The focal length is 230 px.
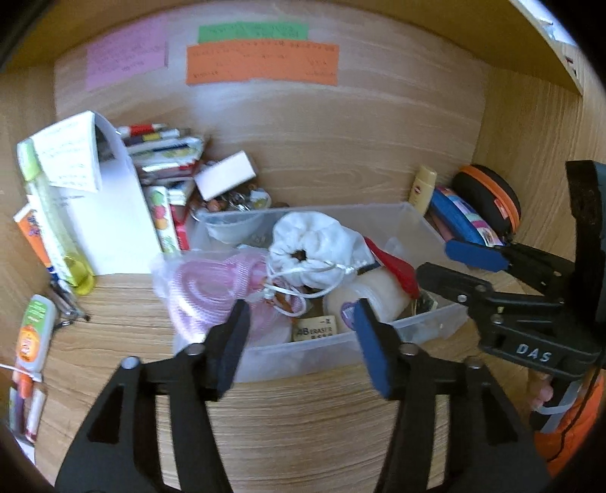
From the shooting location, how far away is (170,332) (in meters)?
0.202

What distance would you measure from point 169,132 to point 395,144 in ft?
1.129

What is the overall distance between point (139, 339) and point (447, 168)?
0.566 m

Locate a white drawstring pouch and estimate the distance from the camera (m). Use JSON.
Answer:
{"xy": [318, 243], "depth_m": 0.164}

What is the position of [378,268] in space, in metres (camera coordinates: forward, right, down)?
(0.218, 0.073, 0.022)

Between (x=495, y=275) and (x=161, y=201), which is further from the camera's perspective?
(x=495, y=275)

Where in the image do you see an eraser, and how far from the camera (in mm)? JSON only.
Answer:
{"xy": [314, 332], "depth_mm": 200}

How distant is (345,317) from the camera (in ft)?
0.655

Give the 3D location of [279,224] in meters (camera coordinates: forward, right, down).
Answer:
(0.190, -0.019, -0.017)

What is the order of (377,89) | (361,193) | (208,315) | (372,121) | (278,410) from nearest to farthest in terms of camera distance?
(208,315) → (278,410) → (377,89) → (372,121) → (361,193)

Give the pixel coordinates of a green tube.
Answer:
(34,330)

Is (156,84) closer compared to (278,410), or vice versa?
(278,410)

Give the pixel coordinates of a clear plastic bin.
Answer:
[379, 209]

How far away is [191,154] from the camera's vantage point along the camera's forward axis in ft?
0.715

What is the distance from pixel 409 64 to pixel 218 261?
1.264 ft

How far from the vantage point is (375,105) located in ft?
0.982

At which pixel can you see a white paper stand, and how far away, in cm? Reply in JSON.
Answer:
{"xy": [110, 212], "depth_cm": 19.7}

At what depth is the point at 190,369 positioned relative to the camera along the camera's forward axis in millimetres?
62

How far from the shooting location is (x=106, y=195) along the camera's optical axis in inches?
7.21

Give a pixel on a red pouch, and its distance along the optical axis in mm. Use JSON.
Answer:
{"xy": [394, 262], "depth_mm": 217}

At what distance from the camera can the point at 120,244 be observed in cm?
22.5

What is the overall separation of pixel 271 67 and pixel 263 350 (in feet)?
1.058

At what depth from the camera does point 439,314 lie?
0.516 feet
